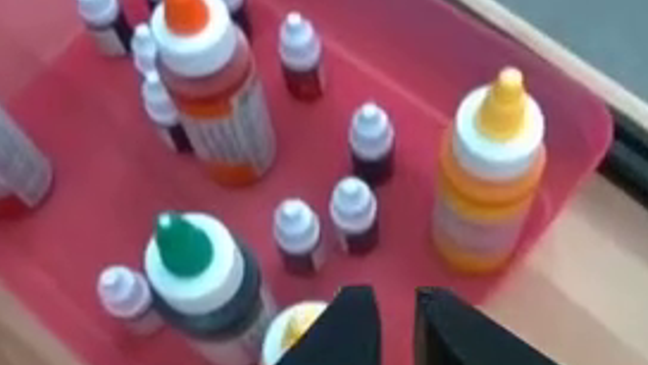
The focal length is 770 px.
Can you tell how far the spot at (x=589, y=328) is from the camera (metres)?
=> Approximately 0.307 metres.
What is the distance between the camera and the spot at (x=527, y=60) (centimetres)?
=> About 28.7 centimetres from the camera.
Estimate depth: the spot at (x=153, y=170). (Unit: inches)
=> About 13.9 inches.
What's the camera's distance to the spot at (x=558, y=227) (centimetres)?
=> Roughly 32.6 centimetres from the viewpoint.
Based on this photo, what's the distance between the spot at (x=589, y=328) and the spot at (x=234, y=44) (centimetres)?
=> About 17.7 centimetres.
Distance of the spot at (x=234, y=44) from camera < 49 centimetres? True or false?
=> true
